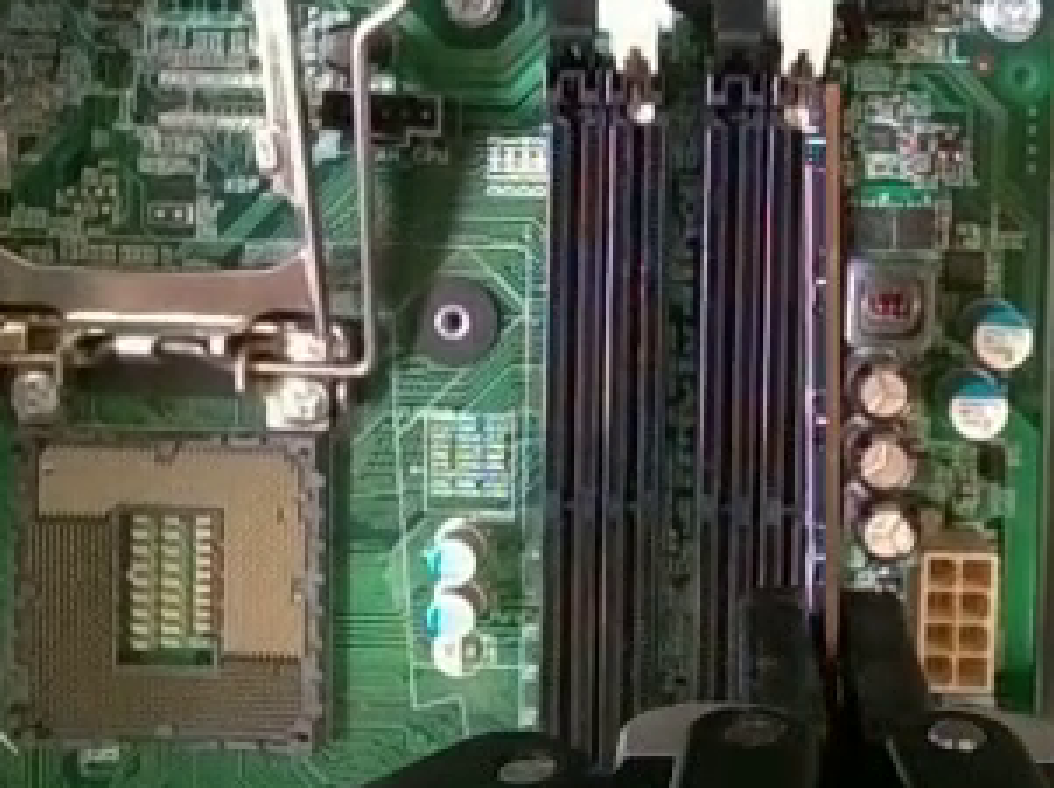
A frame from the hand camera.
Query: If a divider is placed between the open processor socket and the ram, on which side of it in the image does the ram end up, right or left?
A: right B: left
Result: A
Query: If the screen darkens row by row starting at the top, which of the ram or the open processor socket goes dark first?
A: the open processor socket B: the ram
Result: B
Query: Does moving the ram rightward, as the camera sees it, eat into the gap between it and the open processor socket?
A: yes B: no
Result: B
